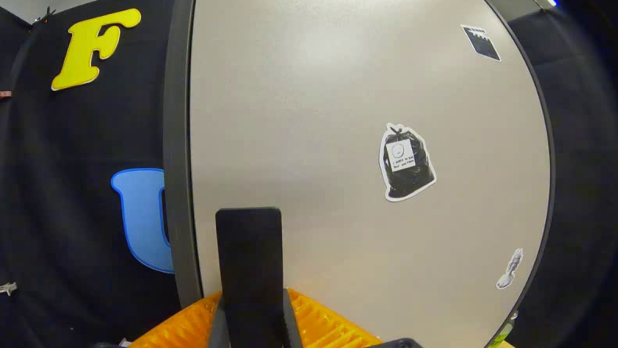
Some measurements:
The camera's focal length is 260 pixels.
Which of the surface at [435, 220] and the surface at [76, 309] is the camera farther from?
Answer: Looks like the surface at [76, 309].
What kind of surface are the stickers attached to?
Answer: They are on a smooth, pale grey panel with a dark edge.
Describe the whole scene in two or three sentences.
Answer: A large pale grey panel with a dark edge fills most of the view, with a few black and white stickers on it. To its left, a yellow letter F and a blue letter U are fixed to black cloth. Orange gripper fingers and a black bar show at the bottom.
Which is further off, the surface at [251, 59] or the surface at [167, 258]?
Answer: That would be the surface at [167, 258].
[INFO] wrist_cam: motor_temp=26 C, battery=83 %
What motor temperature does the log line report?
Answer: 26 C
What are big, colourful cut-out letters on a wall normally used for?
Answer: Decoration or spelling out words
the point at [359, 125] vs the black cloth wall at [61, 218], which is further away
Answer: Looks like the black cloth wall.
